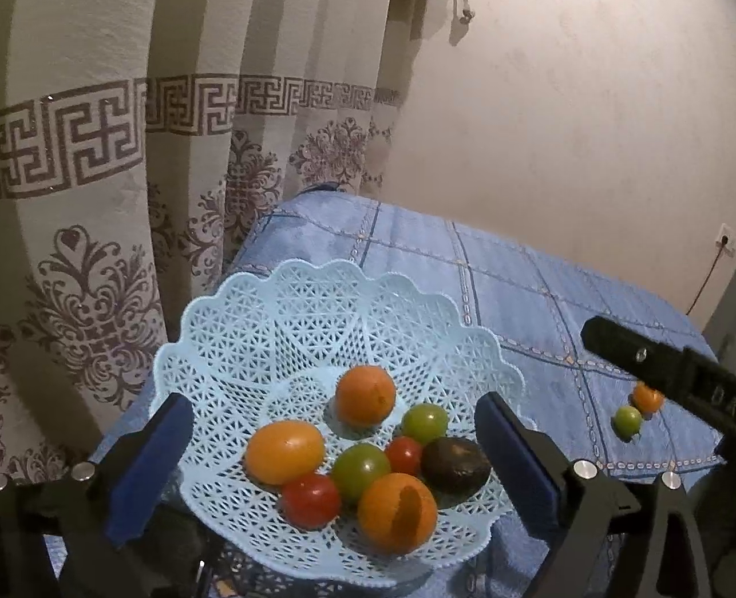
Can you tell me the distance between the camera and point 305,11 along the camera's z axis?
0.324 metres

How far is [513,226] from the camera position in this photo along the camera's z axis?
3.811 ft

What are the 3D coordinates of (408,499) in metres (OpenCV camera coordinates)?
(0.020, 0.087, 0.135)

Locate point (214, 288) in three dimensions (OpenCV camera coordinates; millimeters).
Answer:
(-145, -10, 313)

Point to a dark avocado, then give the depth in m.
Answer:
(455, 464), 0.169 m

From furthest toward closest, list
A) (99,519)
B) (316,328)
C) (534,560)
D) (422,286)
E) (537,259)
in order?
(537,259) > (422,286) > (316,328) > (534,560) > (99,519)

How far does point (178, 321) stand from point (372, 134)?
93.0cm

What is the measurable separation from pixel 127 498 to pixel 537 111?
1.262 meters

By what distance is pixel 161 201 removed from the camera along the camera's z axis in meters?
0.247

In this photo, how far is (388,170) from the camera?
114.0 centimetres

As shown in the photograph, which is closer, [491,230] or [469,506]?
[469,506]

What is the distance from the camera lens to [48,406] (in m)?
0.179

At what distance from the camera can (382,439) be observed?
21.4 centimetres

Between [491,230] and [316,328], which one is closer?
[316,328]

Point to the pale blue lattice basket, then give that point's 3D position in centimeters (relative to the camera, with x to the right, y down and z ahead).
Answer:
(244, 324), at (-8.3, 1.7, 22.7)

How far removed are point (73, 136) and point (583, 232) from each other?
4.532 ft

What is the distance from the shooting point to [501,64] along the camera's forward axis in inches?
34.88

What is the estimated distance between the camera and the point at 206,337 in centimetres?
19.9

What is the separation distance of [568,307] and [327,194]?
1.292ft
